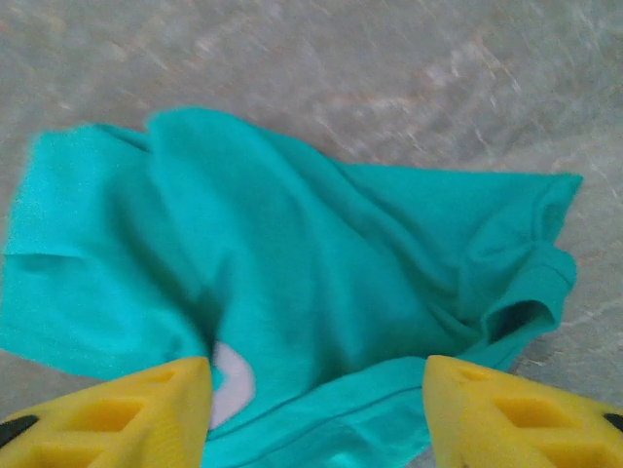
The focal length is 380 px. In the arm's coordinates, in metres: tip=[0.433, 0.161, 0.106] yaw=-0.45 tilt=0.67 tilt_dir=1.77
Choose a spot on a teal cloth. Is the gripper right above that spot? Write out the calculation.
Teal cloth: pixel (198, 231)
Going straight down, the gripper lands at: (386, 328)
Gap right in the image ≈ -0.069 m
Gap up in the image ≈ 0.039 m
Image right, in the arm's axes = (cos(yaw), sin(yaw)) = (cos(-0.45), sin(-0.45)) = (0.900, -0.435)
Image up, in the arm's axes = (-sin(yaw), cos(yaw)) = (0.435, 0.900)
Move = gap right * image right + gap up * image up = -0.069 * (0.900, -0.435) + 0.039 * (0.435, 0.900) = (-0.045, 0.065) m
New position = tip + move = (0.433, 0.161) + (-0.045, 0.065) = (0.388, 0.226) m
Length of the move = sqrt((-0.045)^2 + 0.065^2) = 0.079 m
Lined up (within 0.02 m)? 0.079 >= 0.02, so no
